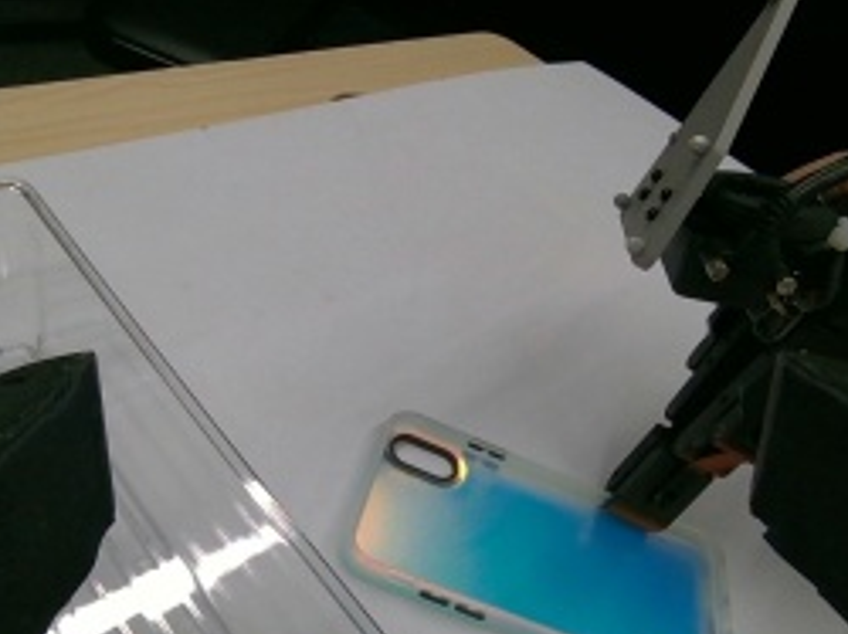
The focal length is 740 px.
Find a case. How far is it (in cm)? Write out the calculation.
Location: (541, 554)
Endpoints: (367, 488), (729, 625)
Apparent size = sqrt((729 - 367)^2 + (625 - 488)^2) = 387 px
Physical size: about 14.8 cm
Distance = focal length * physical size / apparent size = 740 * 14.8 / 387 = 28.3 cm
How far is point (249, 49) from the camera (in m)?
0.944
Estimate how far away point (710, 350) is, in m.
0.284
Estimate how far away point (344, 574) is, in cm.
24.9
